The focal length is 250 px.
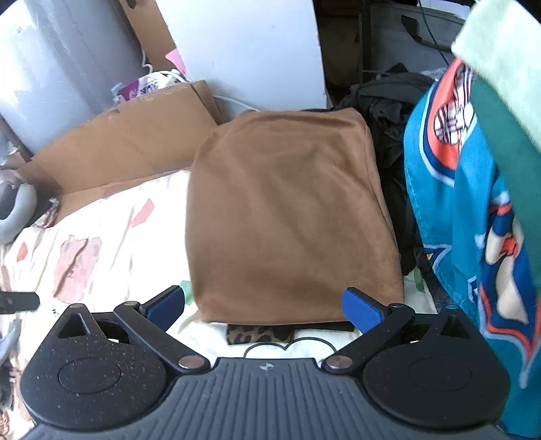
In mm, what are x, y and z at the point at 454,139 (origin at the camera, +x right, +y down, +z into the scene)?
(210, -102, 218)

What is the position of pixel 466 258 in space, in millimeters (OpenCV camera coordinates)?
(242, 34, 242)

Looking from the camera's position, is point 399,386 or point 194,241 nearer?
point 399,386

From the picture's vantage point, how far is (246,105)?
1.617ft

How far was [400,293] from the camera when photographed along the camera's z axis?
0.963 feet

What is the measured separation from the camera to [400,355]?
61mm

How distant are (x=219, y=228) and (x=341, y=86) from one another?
62.6 cm

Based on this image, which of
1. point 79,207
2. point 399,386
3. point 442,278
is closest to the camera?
point 399,386

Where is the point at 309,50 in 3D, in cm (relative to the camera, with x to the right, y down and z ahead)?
(7.6, -33.7, 38.8)

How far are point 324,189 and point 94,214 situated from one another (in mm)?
658

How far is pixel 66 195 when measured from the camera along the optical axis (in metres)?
0.803

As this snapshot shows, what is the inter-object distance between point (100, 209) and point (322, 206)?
64.3 centimetres

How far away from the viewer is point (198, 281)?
365 mm

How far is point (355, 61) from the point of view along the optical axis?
1.960 ft

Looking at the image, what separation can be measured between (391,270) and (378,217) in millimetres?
75

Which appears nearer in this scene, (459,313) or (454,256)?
(459,313)

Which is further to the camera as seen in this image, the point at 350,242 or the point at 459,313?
the point at 350,242

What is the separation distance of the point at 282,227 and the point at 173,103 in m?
0.348

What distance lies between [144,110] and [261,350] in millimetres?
521

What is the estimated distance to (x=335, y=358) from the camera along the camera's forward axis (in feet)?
0.210

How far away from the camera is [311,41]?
1.219ft

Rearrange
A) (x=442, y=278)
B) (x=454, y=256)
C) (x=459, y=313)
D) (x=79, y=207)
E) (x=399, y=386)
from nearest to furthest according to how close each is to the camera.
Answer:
(x=399, y=386), (x=459, y=313), (x=454, y=256), (x=442, y=278), (x=79, y=207)

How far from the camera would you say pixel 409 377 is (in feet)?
0.169
